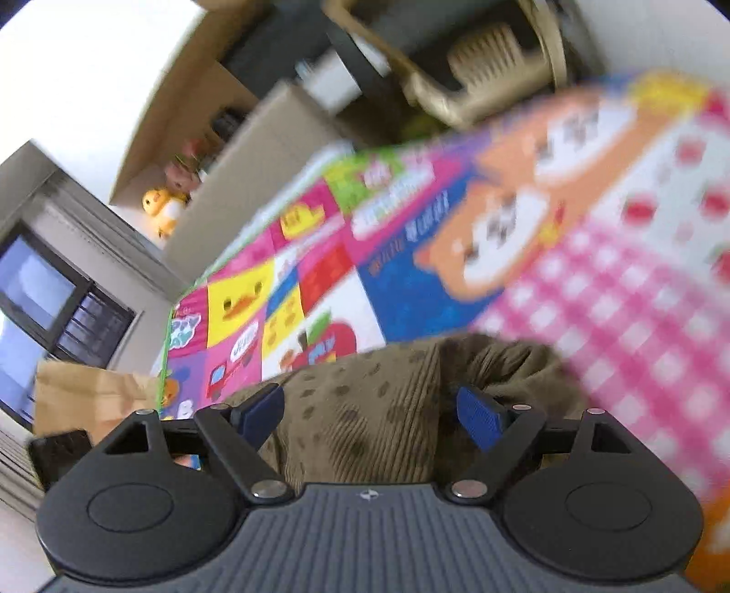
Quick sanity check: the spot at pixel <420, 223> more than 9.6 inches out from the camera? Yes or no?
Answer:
yes
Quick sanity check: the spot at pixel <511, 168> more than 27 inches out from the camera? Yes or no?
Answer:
no
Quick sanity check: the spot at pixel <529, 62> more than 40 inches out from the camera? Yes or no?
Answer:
no
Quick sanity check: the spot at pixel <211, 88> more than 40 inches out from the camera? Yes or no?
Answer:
yes
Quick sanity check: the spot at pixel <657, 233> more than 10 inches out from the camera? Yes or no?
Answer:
no
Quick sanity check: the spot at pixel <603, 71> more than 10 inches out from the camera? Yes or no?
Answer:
yes
